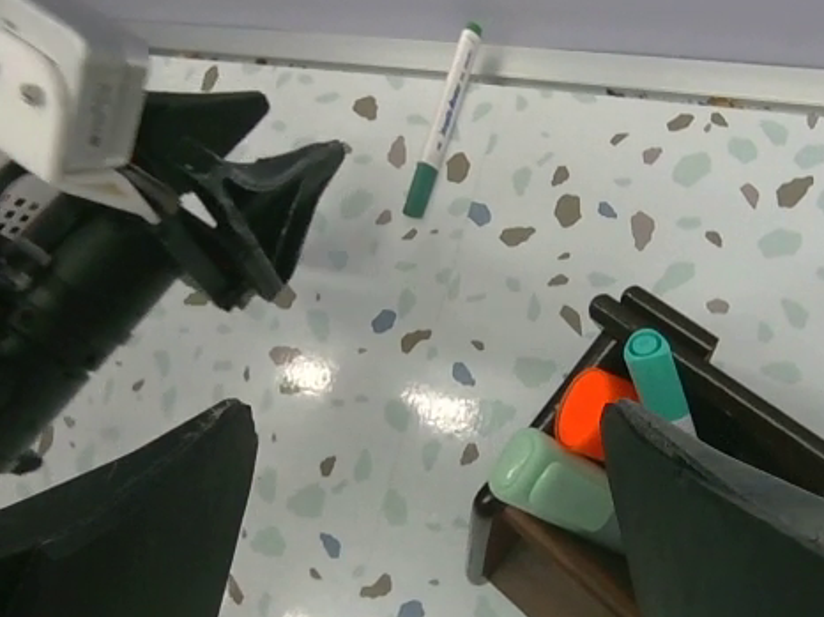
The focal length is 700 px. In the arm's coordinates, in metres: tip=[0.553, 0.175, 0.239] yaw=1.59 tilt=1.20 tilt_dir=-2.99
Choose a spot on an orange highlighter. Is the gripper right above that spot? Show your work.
Orange highlighter: at (596, 388)
Spot straight below the gripper: (496, 452)
Gap right in the picture ~ 0.029 m
Gap up in the picture ~ 0.018 m
Picture right, in the arm's axes = (cos(yaw), sin(yaw)) = (cos(1.59), sin(1.59)) = (-0.019, 1.000)
Picture up, in the arm's axes = (-sin(yaw), cos(yaw)) = (-1.000, -0.019)
Move = gap right * picture right + gap up * picture up = 0.029 * (-0.019, 1.000) + 0.018 * (-1.000, -0.019) = (-0.019, 0.029) m
Target = tip + move = (0.553, 0.175) + (-0.019, 0.029) = (0.534, 0.204) m
Distance to move = sqrt((-0.019)**2 + 0.029**2) = 0.035 m
Lined up (within 0.02 m)? 0.035 >= 0.02, so no
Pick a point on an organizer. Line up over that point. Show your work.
Organizer: at (572, 586)
Spot straight below the gripper: (496, 452)
Gap right in the picture ~ 0.015 m
Gap up in the picture ~ -0.038 m
Picture right, in the arm's axes = (cos(yaw), sin(yaw)) = (cos(1.59), sin(1.59)) = (-0.019, 1.000)
Picture up, in the arm's axes = (-sin(yaw), cos(yaw)) = (-1.000, -0.019)
Move = gap right * picture right + gap up * picture up = 0.015 * (-0.019, 1.000) + (-0.038) * (-1.000, -0.019) = (0.038, 0.016) m
Target = tip + move = (0.553, 0.175) + (0.038, 0.016) = (0.591, 0.191) m
Distance to move = sqrt(0.038**2 + 0.016**2) = 0.041 m
Lined up to begin with (within 0.02 m)? 0.041 >= 0.02, so no
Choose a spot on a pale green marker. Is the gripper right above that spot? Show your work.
Pale green marker: at (435, 149)
Spot straight below the gripper: (496, 452)
Gap right in the picture ~ -0.064 m
Gap up in the picture ~ 0.195 m
Picture right, in the arm's axes = (cos(yaw), sin(yaw)) = (cos(1.59), sin(1.59)) = (-0.019, 1.000)
Picture up, in the arm's axes = (-sin(yaw), cos(yaw)) = (-1.000, -0.019)
Move = gap right * picture right + gap up * picture up = -0.064 * (-0.019, 1.000) + 0.195 * (-1.000, -0.019) = (-0.194, -0.068) m
Target = tip + move = (0.553, 0.175) + (-0.194, -0.068) = (0.359, 0.107) m
Distance to move = sqrt((-0.194)**2 + (-0.068)**2) = 0.206 m
Lined up (within 0.02 m)? 0.206 >= 0.02, so no
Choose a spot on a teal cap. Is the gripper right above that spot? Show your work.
Teal cap: at (651, 365)
Spot straight below the gripper: (496, 452)
Gap right in the picture ~ 0.046 m
Gap up in the picture ~ 0.021 m
Picture right, in the arm's axes = (cos(yaw), sin(yaw)) = (cos(1.59), sin(1.59)) = (-0.019, 1.000)
Picture up, in the arm's axes = (-sin(yaw), cos(yaw)) = (-1.000, -0.019)
Move = gap right * picture right + gap up * picture up = 0.046 * (-0.019, 1.000) + 0.021 * (-1.000, -0.019) = (-0.022, 0.046) m
Target = tip + move = (0.553, 0.175) + (-0.022, 0.046) = (0.531, 0.221) m
Distance to move = sqrt((-0.022)**2 + 0.046**2) = 0.051 m
Lined up (within 0.02 m)? 0.051 >= 0.02, so no
